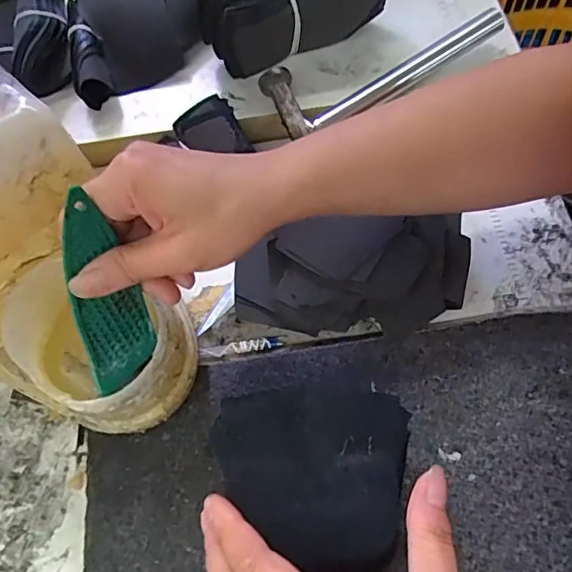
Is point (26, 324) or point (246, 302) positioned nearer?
point (26, 324)

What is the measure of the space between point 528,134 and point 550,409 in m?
0.179

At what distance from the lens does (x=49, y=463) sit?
383 millimetres

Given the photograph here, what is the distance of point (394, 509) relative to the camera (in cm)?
26.7

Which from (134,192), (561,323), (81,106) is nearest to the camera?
(134,192)

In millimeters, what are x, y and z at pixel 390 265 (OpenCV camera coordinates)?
(75, -15, 377)

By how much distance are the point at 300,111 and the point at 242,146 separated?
0.059 m

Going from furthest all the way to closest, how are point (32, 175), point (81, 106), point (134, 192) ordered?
point (81, 106) → point (32, 175) → point (134, 192)

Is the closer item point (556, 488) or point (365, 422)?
point (365, 422)

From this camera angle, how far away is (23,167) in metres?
0.296

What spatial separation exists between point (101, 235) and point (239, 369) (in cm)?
14.7

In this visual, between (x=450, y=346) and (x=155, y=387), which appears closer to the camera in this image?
(x=155, y=387)

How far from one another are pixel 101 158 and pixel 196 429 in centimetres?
26.5

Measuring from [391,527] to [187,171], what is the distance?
0.206 m

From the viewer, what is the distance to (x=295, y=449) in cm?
28.2

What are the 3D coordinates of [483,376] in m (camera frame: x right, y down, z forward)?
(0.136, 0.062, 0.364)

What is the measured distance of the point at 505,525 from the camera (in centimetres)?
32.3

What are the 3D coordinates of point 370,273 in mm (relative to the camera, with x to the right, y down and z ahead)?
(60, -9, 375)

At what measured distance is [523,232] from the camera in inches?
16.75

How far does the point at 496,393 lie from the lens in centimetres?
35.8

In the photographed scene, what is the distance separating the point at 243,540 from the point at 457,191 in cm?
22.7

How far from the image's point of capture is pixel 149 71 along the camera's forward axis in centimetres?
49.9

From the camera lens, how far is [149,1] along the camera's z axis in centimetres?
48.8
